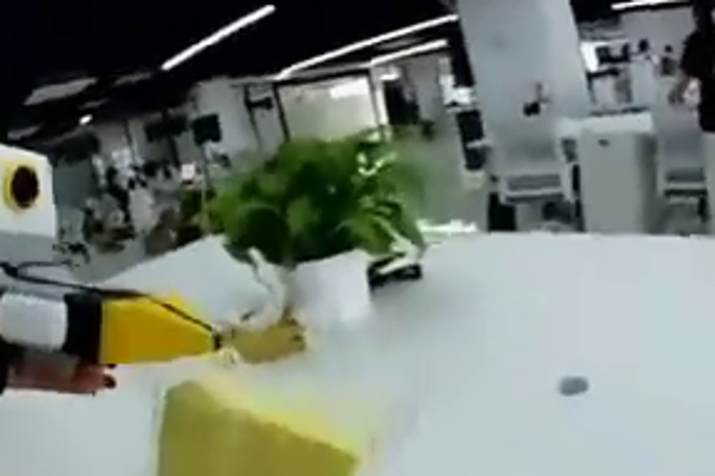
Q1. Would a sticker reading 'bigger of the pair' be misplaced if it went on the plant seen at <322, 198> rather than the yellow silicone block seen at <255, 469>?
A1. no

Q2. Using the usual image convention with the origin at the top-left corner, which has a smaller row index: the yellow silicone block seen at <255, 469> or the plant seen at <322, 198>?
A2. the plant

